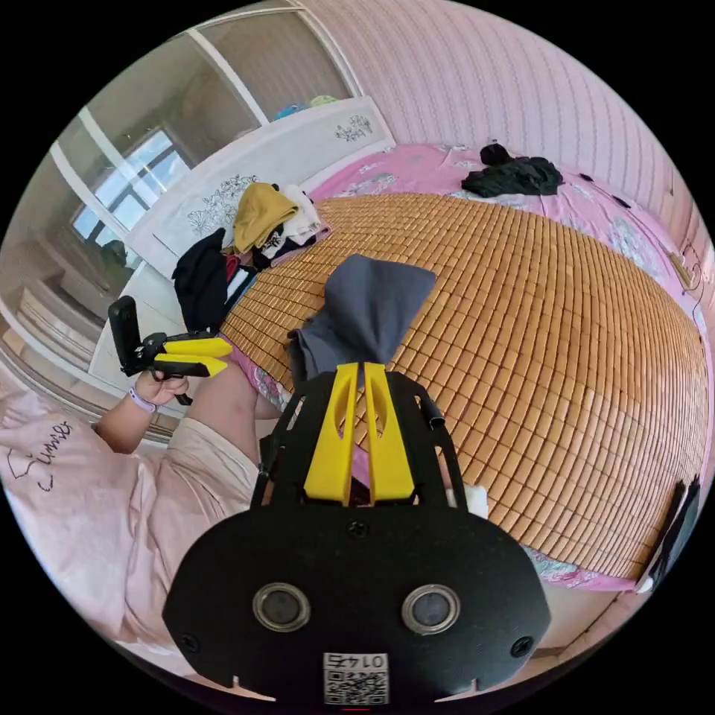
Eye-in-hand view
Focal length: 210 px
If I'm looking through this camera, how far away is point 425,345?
32.0 cm
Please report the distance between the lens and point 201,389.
38.5 cm
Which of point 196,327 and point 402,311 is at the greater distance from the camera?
point 196,327
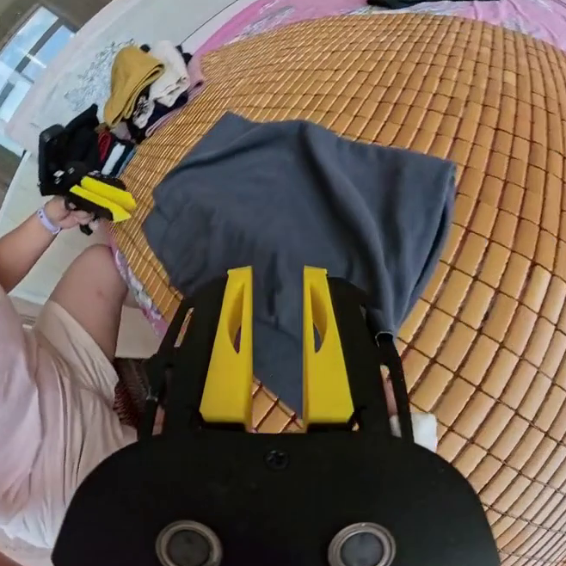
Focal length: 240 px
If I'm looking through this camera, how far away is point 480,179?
16.5 cm
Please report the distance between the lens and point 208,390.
6.5 cm
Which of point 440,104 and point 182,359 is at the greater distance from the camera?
point 440,104
